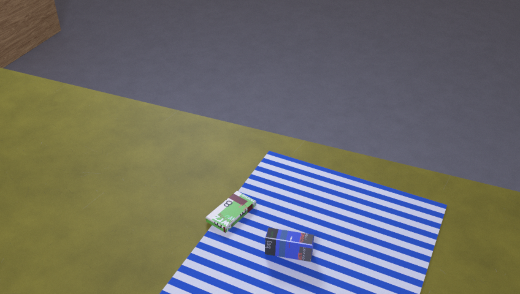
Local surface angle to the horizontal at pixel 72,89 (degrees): 0
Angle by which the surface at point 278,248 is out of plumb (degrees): 0
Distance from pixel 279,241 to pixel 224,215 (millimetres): 92
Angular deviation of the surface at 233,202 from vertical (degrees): 90
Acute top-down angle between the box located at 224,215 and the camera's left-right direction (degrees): 53
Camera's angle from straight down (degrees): 52
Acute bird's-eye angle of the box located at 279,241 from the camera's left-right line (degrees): 12
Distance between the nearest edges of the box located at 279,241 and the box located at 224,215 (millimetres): 52
